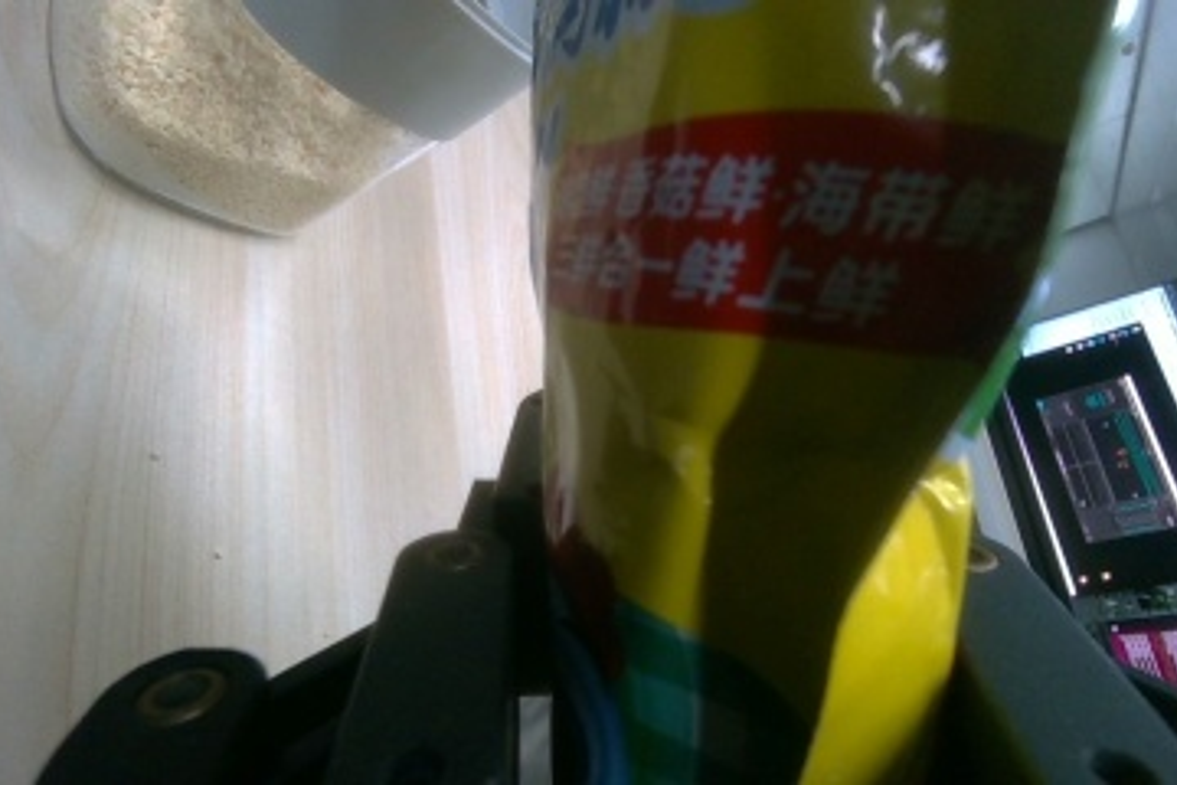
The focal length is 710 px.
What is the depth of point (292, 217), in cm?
20.1
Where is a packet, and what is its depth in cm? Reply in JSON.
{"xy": [792, 328], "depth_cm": 5.3}
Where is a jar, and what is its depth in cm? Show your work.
Position in the image: (237, 112)
Edge pixels: (63, 117), (478, 117)
Span in the image = 478 - 63 = 415 px
Physical span ≈ 9.7 cm
Distance from the camera = focal length * physical span / span in the image = 710 * 9.7 / 415 = 16.6 cm
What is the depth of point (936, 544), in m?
0.06
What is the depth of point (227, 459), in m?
0.18
